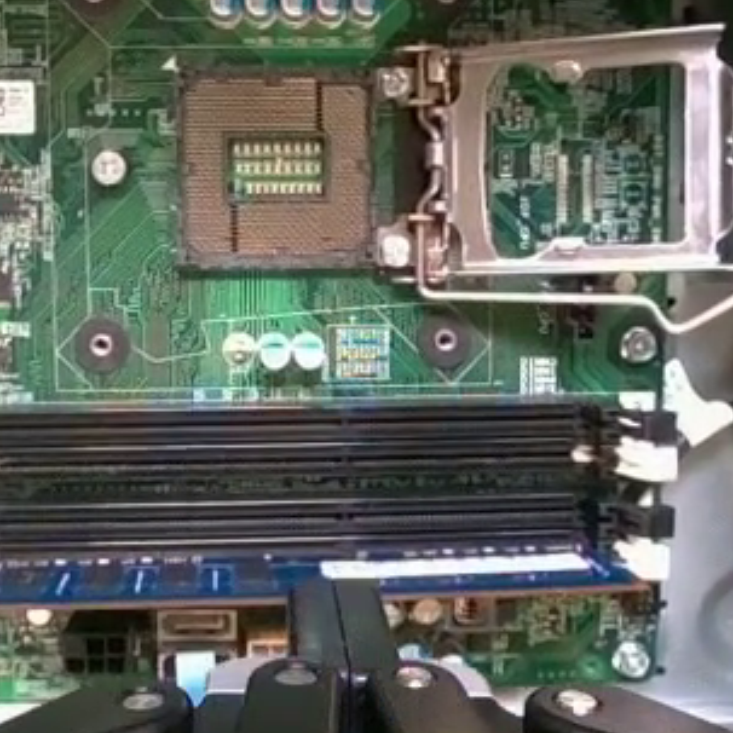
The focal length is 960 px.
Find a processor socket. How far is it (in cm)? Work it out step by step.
Position in the image: (279, 170)
Edge pixels: (275, 73), (275, 267)
Size in the image = 267 - 73 = 194 px
True size ≈ 4.1 cm
Distance = focal length · true size / size in the image = 960 · 4.1 / 194 = 20.3 cm
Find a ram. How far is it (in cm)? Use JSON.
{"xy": [119, 584], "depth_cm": 19.5}
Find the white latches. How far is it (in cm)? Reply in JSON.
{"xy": [647, 557], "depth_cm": 19.6}
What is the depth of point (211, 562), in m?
0.203
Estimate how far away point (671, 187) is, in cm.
20.3
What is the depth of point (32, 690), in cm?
21.4
